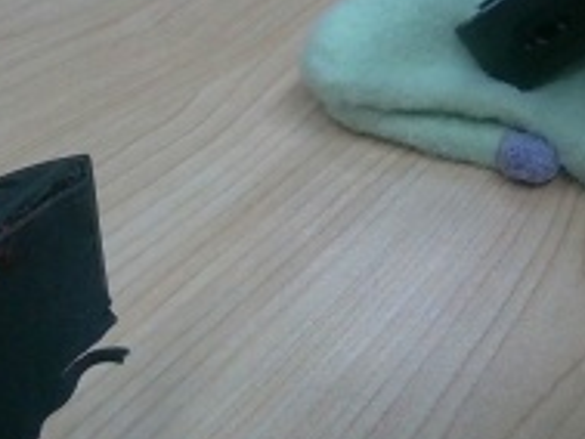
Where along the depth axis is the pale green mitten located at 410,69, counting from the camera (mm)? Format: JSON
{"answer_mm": 177}
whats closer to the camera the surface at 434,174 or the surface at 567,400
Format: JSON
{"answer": "surface at 567,400"}
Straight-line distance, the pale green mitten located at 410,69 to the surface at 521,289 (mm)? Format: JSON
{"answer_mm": 66}
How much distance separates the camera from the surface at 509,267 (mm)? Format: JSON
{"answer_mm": 152}
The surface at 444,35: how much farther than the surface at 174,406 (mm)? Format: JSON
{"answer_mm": 39}
